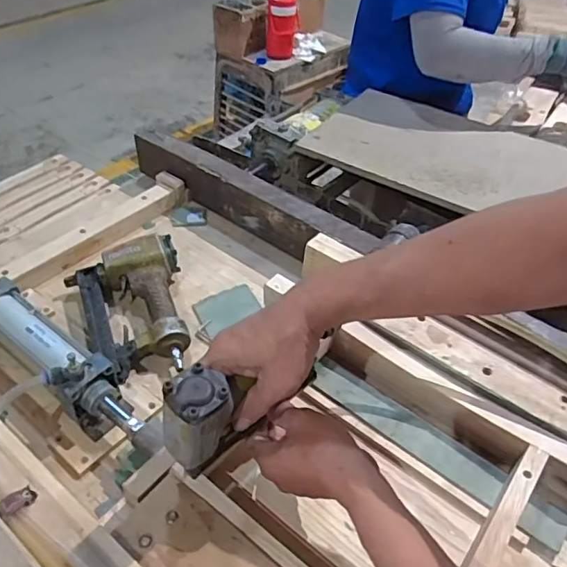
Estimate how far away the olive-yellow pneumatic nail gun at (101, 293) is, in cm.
71.4
